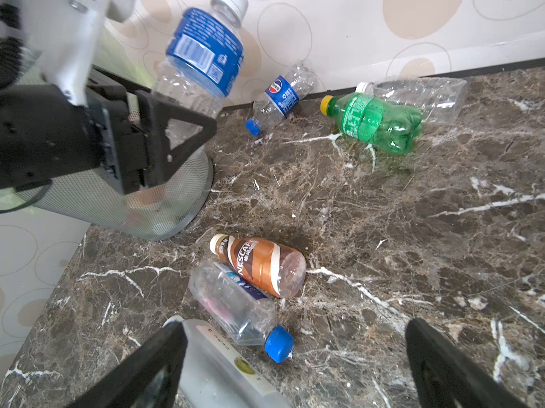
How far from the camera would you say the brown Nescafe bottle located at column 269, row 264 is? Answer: 10.7 inches
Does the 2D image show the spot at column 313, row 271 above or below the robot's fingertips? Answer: Above
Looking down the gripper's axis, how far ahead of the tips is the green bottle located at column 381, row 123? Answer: 10.2 inches
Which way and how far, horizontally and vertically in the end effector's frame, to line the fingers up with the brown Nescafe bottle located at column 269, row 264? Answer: Left: 1.1 inches, down: 3.9 inches
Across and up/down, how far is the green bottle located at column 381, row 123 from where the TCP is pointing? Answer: Right: 4.7 inches, up: 1.4 inches
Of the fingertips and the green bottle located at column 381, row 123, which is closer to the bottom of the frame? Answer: The fingertips
